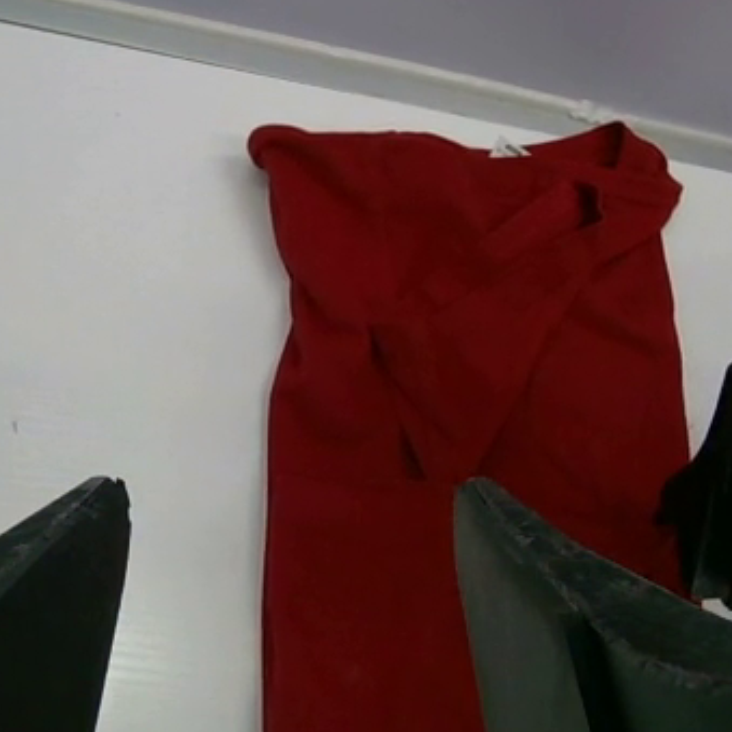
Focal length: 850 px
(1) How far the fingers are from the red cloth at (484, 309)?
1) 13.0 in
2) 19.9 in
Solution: 1
